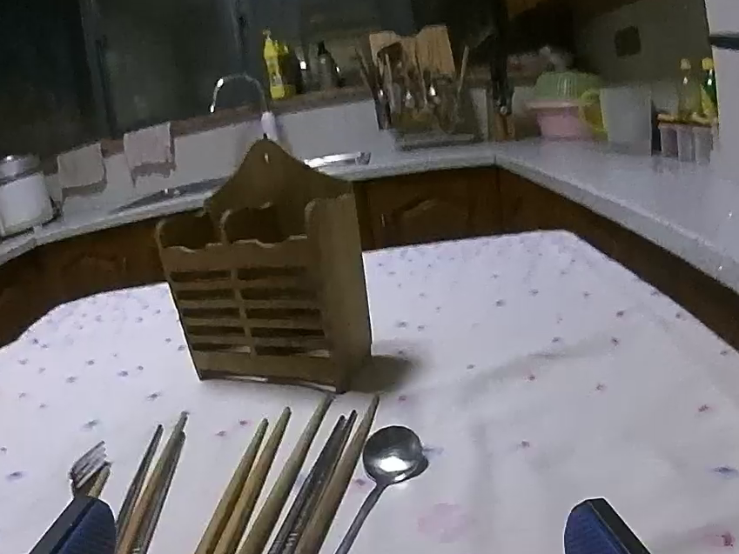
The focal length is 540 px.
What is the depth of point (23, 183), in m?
1.678
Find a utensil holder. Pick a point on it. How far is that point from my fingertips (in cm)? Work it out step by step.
Where the fingertips would meet: pixel (342, 492), depth ≈ 12.9 cm
Utensil holder: pixel (271, 305), depth ≈ 38.6 cm
Ahead = object depth - fingertip depth = 38.6 - 12.9 = 25.7 cm
Right of the fingertips ≈ -5.0 cm
Down from the fingertips ≈ -6.5 cm
Distance = √(ahead² + right² + down²) = √(25.7² + (-5.0)² + (-6.5)²) = 27.0 cm
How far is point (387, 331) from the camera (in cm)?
47.7
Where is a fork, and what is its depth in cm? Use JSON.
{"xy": [89, 464], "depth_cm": 34.9}
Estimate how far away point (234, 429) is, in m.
0.368
